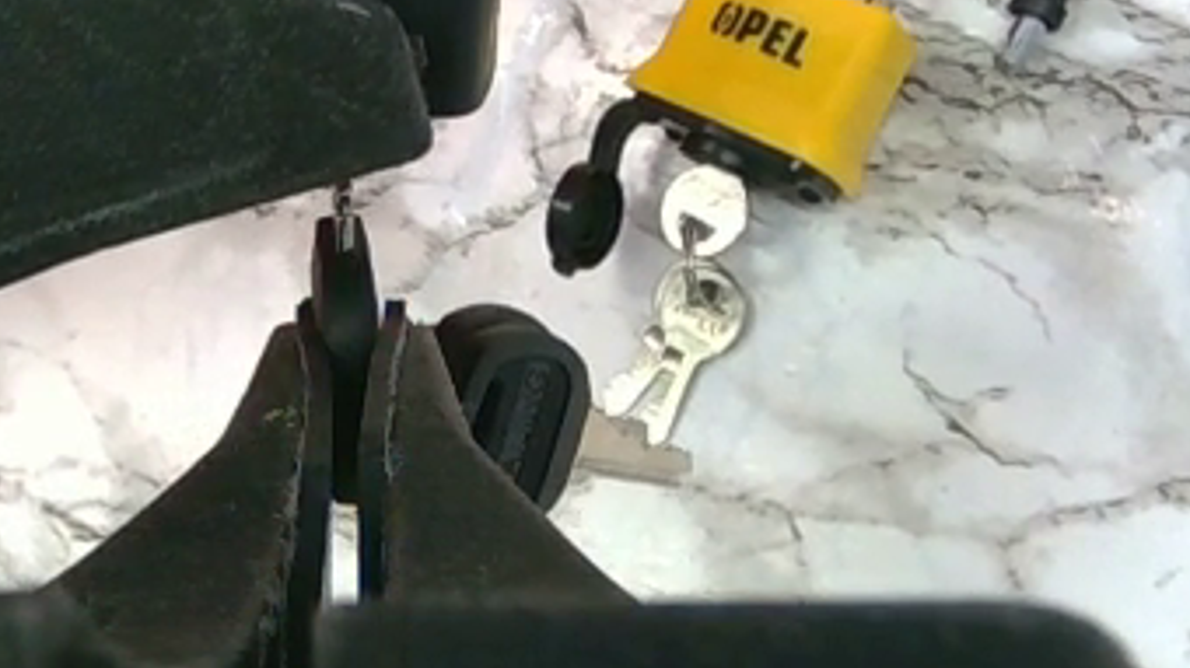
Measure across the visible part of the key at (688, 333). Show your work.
Physical size ≈ 3.7 cm
Edge pixels: (641, 424), (720, 272)
Size in pixels = √((720 − 641)² + (424 − 272)²) = 171 px
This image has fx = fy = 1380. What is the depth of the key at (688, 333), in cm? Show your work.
Depth = focal length × physical size / size in pixels = 1380 × 3.7 / 171 = 29.9 cm
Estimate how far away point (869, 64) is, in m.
0.261
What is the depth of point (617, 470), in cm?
30.1
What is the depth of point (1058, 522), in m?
0.253
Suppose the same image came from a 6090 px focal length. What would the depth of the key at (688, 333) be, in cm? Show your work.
Depth = focal length × physical size / size in pixels = 6090 × 3.7 / 171 = 131.8 cm
